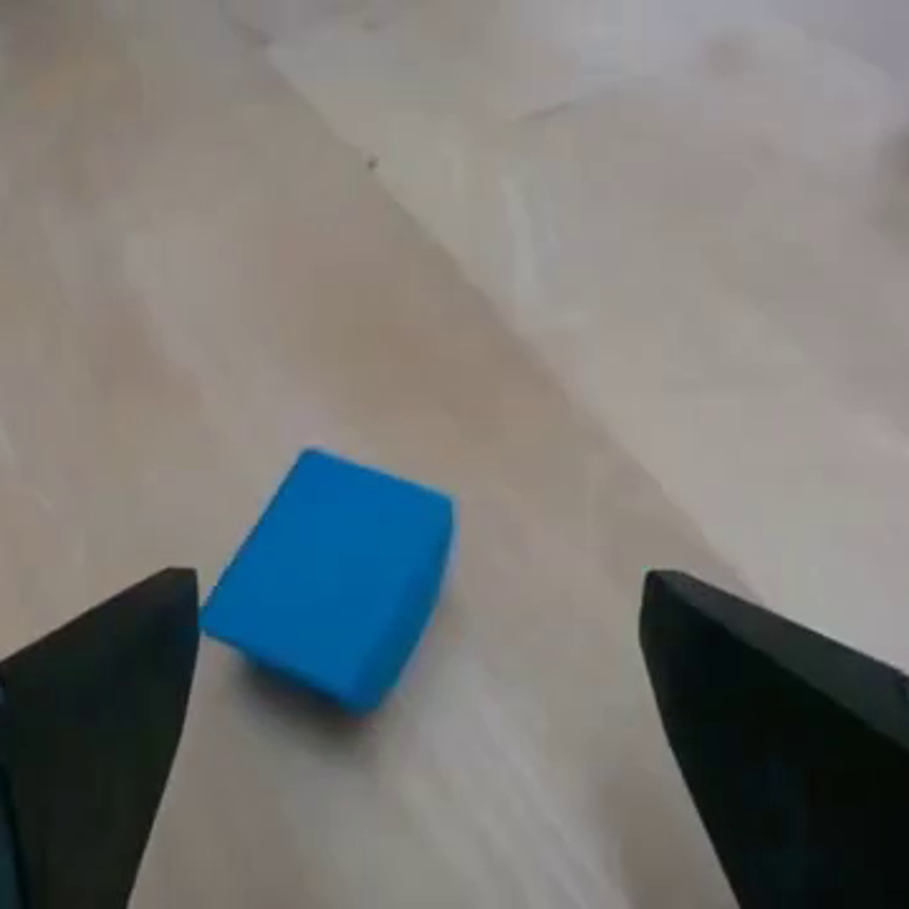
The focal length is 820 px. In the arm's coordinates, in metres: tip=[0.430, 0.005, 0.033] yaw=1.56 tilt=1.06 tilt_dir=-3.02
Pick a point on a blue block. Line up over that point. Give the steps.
Blue block: at (324, 594)
Going straight down, the gripper lands at: (455, 712)
Offset right in the picture ≈ -0.017 m
Offset up in the picture ≈ 0.013 m
Picture right, in the arm's axes = (cos(yaw), sin(yaw)) = (cos(1.56), sin(1.56)) = (0.011, 1.000)
Picture up, in the arm's axes = (-sin(yaw), cos(yaw)) = (-1.000, 0.011)
Move = offset right * picture right + offset up * picture up = -0.017 * (0.011, 1.000) + 0.013 * (-1.000, 0.011) = (-0.013, -0.017) m
Target = tip + move = (0.430, 0.005) + (-0.013, -0.017) = (0.417, -0.012) m
Distance to move = sqrt((-0.013)^2 + (-0.017)^2) = 0.021 m
Lined up before the move (within 0.02 m)? 0.021 >= 0.02, so no
